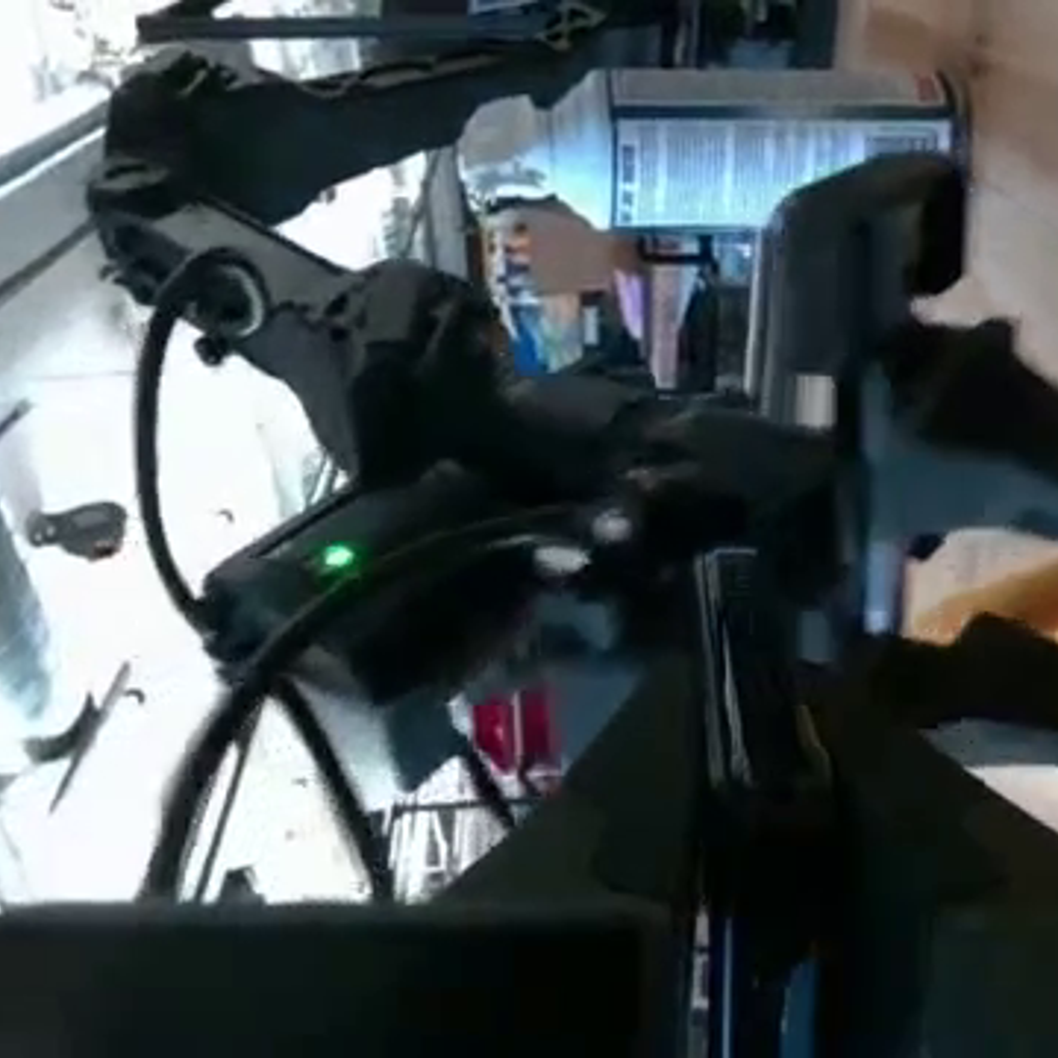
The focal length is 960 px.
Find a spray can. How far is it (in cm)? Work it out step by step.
Pixel: (671, 148)
Edges: (459, 151), (962, 151)
Apparent span = 962 − 459 = 503 px
Real span ≈ 21.6 cm
Depth = focal length × real span ÷ apparent span = 960 × 21.6 ÷ 503 = 41.2 cm
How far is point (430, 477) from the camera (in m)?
0.262
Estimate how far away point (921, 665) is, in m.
0.237
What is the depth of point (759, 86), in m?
0.401
